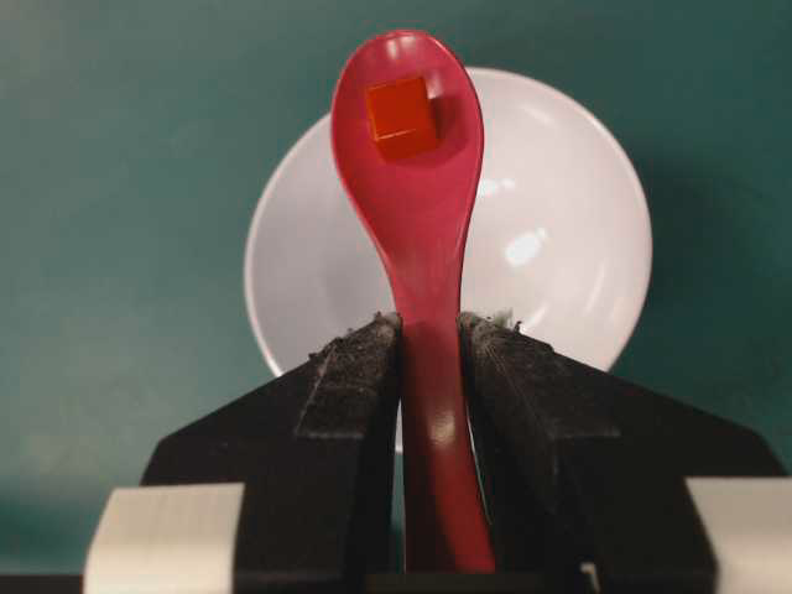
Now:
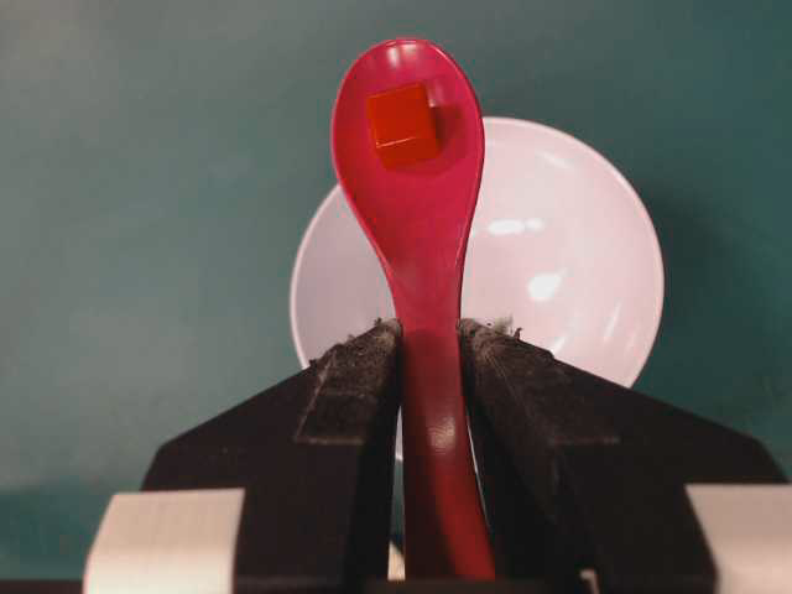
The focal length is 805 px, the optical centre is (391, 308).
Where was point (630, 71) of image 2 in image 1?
[621, 20]
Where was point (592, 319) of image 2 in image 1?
[573, 289]
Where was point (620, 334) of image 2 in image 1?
[603, 305]
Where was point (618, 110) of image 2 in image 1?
[607, 63]
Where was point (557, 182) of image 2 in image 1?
[538, 138]
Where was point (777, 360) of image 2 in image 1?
[774, 336]
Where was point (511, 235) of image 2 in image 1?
[488, 197]
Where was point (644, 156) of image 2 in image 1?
[634, 113]
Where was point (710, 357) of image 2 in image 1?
[701, 331]
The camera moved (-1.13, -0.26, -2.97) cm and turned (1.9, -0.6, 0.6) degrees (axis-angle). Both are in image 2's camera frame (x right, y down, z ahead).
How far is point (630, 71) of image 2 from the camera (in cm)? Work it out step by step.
Match in image 1: (621, 20)
Lens distortion: small
Without the rotation = (621, 20) rotated by (-1.9, 0.6, -0.6) degrees = (625, 47)
Disparity in y = 47 - 71 = -24 px
Pixels from centre = 47 - 308 = -261 px
Depth = (focal length * move down - pixels from centre * move ahead) / disparity = (805 * (-0.26) - (-261) * (-2.97)) / (-24) = (-209.3 - 775.17) / (-24) = -984.47 / (-24) = 41.0 cm
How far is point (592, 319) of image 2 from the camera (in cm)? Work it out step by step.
Match in image 1: (573, 289)
Lens distortion: small
Without the rotation = (573, 289) rotated by (-1.9, 0.6, -0.6) degrees = (582, 314)
Disparity in x = 582 - 592 = -10 px
Pixels from centre = 582 - 391 = 191 px
Depth = (focal length * move right - pixels from centre * move ahead) / disparity = (805 * (-1.13) - 191 * (-2.97)) / (-10) = (-909.65 - (-567.27)) / (-10) = -342.38 / (-10) = 34.2 cm
